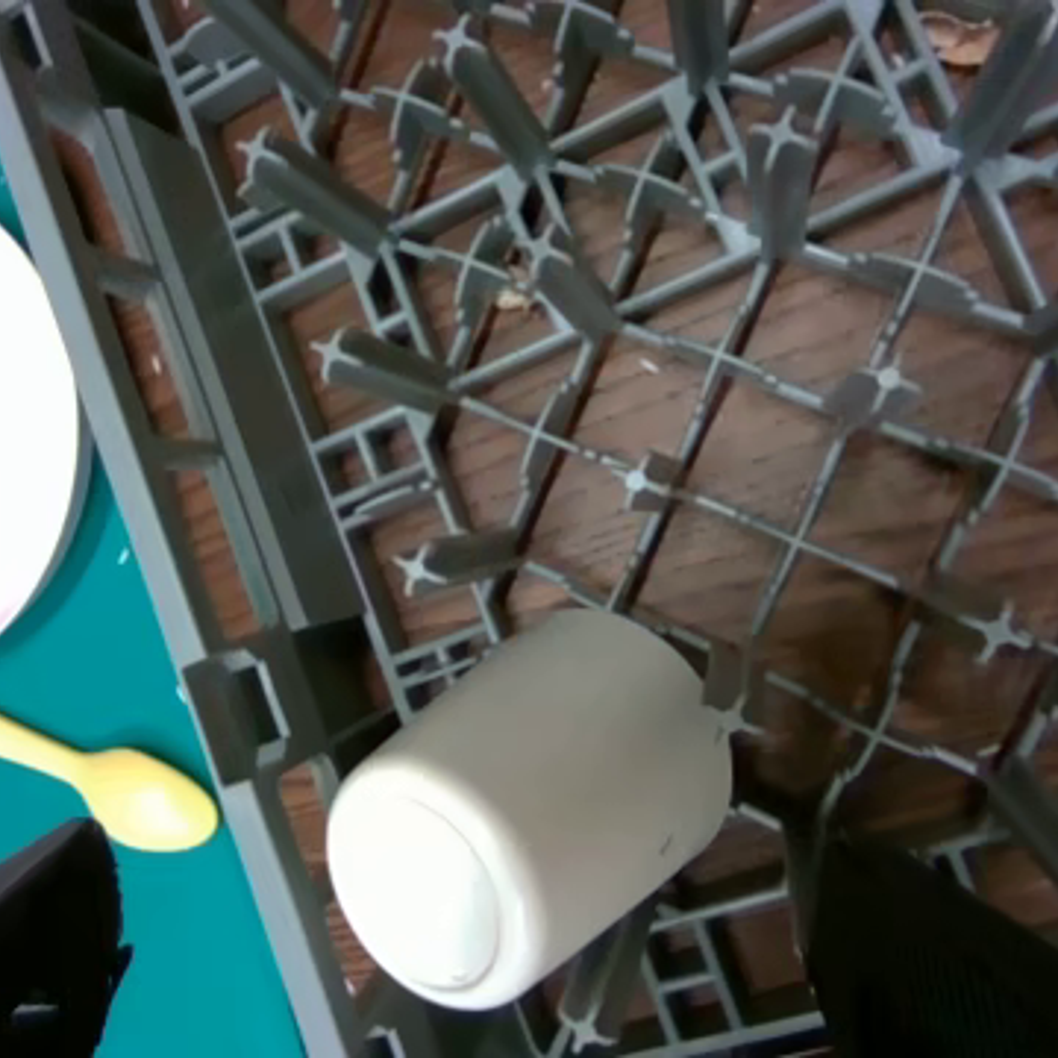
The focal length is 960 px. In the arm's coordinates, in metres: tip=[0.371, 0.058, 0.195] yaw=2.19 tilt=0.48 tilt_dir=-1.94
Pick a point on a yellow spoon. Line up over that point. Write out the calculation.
Yellow spoon: at (154, 809)
Going straight down, the gripper lands at: (627, 646)
Error right in the picture ≈ -0.165 m
Error up in the picture ≈ -0.071 m
Picture right, in the arm's axes = (cos(yaw), sin(yaw)) = (cos(2.19), sin(2.19)) = (-0.580, 0.814)
Picture up, in the arm's axes = (-sin(yaw), cos(yaw)) = (-0.814, -0.580)
Move = error right × picture right + error up × picture up = -0.165 × (-0.580, 0.814) + (-0.071) × (-0.814, -0.580) = (0.153, -0.093) m
Target = tip + move = (0.371, 0.058) + (0.153, -0.093) = (0.524, -0.035) m
Length of the move = √(0.153² + (-0.093)²) = 0.179 m
Lined up before the move (within 0.02 m)? 0.179 ≥ 0.02, so no
